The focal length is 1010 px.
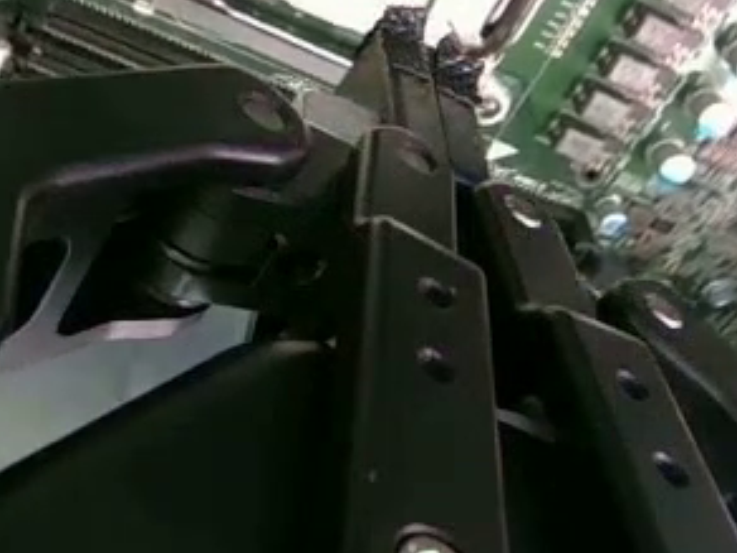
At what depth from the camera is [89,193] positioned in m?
0.090

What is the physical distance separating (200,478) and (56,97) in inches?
1.67

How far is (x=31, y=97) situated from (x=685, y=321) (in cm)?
7.7

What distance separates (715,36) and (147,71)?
0.154m

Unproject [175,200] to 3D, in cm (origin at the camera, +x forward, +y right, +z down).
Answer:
(10.3, -2.0, -0.8)

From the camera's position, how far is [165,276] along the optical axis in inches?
4.22

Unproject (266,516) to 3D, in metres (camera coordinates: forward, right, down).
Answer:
(0.072, -0.007, 0.017)

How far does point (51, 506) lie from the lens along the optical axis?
0.214ft

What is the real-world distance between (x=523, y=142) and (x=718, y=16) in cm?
5.1

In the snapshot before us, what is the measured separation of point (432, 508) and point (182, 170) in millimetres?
45

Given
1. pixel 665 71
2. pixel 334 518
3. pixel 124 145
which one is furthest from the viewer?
pixel 665 71

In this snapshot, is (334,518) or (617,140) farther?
(617,140)

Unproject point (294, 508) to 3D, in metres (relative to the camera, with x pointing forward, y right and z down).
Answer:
(0.074, -0.005, 0.016)

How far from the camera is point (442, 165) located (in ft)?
0.395

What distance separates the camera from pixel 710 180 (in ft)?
0.796

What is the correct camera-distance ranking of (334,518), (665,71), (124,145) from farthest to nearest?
(665,71) > (124,145) > (334,518)

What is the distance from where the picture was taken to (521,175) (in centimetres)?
24.0

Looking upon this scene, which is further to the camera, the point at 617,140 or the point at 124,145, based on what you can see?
the point at 617,140

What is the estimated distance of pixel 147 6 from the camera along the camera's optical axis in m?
0.206

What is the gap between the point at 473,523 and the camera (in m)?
0.071

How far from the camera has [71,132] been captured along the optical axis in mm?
91

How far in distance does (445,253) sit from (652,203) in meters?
0.159
